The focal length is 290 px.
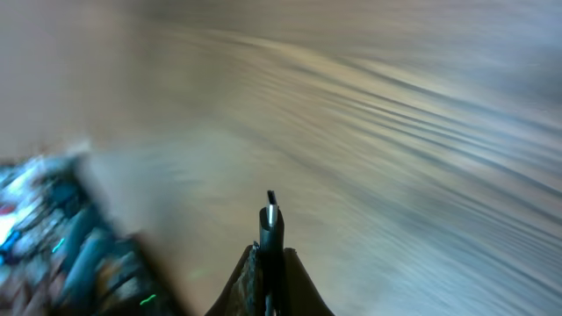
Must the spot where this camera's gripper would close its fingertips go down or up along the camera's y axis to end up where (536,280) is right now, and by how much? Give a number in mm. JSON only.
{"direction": "down", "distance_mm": 22}

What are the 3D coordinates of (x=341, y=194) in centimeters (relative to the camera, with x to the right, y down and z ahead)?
(4.5, 2.7, 20.4)

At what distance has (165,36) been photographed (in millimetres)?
382

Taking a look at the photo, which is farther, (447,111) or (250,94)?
(250,94)

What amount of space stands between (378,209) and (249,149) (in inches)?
5.33

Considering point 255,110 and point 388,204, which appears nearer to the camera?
point 388,204

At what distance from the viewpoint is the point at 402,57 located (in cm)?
16.3

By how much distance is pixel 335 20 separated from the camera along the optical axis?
0.632 ft

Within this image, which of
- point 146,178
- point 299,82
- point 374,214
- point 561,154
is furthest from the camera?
point 146,178

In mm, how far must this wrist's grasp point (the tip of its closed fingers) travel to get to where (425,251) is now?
113

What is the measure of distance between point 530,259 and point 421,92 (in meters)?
0.10

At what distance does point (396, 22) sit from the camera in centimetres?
16.3

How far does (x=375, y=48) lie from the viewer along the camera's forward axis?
0.17 meters

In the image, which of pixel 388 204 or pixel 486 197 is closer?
pixel 486 197

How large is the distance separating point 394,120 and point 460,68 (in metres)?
0.04

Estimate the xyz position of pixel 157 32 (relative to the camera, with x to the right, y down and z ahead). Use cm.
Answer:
(-17.0, -17.5, 39.8)

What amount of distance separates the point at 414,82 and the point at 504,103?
0.04 meters

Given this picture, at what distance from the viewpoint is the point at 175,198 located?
1.373ft

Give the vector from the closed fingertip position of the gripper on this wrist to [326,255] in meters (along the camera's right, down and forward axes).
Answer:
(0.037, 0.042, 0.125)

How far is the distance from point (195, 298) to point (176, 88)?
11.33 inches

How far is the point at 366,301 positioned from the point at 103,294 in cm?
34.5

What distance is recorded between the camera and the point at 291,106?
23.0 centimetres

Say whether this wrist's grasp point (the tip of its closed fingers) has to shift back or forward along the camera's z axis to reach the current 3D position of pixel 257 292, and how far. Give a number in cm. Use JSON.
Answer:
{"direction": "back", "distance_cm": 3.2}

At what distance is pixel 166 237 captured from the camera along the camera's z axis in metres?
0.46

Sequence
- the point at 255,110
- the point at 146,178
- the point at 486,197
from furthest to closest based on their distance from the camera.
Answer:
the point at 146,178 → the point at 255,110 → the point at 486,197

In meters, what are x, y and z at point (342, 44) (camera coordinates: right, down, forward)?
(0.043, -0.075, 0.190)

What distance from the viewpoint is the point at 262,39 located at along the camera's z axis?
24.6 centimetres
